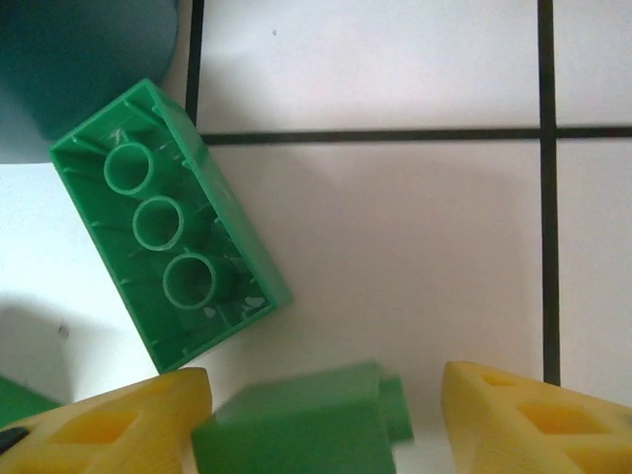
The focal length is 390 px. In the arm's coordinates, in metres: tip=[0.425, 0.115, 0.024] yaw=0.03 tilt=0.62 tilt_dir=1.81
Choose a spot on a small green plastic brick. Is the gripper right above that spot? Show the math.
Small green plastic brick: at (297, 431)
Where the gripper would land: (324, 385)
Gap right in the picture ≈ -0.003 m
Gap up in the picture ≈ -0.005 m
Picture right, in the arm's axes = (cos(yaw), sin(yaw)) = (cos(0.03), sin(0.03)) = (1.000, 0.030)
Picture up, in the arm's axes = (-sin(yaw), cos(yaw)) = (-0.030, 1.000)
Move = gap right * picture right + gap up * picture up = -0.003 * (1.000, 0.030) + (-0.005) * (-0.030, 1.000) = (-0.003, -0.005) m
Target = tip + move = (0.425, 0.115) + (-0.003, -0.005) = (0.422, 0.110) m
Length of the move = sqrt((-0.003)^2 + (-0.005)^2) = 0.006 m
Lined up (within 0.02 m)? 0.006 < 0.02, so yes
